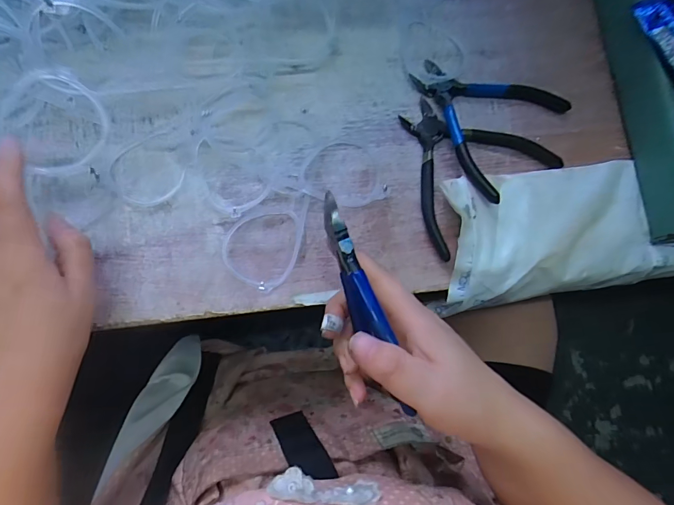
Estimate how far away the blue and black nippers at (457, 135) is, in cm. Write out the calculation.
Endpoints: (423, 65), (500, 198)
Real size ≈ 11.9 cm
Size in pixels = sqrt((500 - 423)^2 + (198 - 65)^2) = 154 px
Focal length ≈ 410 px
Depth = focal length * real size / size in pixels = 410 * 11.9 / 154 = 31.7 cm
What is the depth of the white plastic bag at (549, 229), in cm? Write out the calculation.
Endpoints: (447, 295), (659, 257)
Real size ≈ 16.3 cm
Size in pixels = sqrt((659 - 447)^2 + (295 - 257)^2) = 215 px
Depth = focal length * real size / size in pixels = 410 * 16.3 / 215 = 31.1 cm
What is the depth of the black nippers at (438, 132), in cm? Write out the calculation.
Endpoints: (439, 257), (560, 157)
Real size ≈ 12.2 cm
Size in pixels = sqrt((560 - 439)^2 + (257 - 157)^2) = 157 px
Depth = focal length * real size / size in pixels = 410 * 12.2 / 157 = 31.9 cm
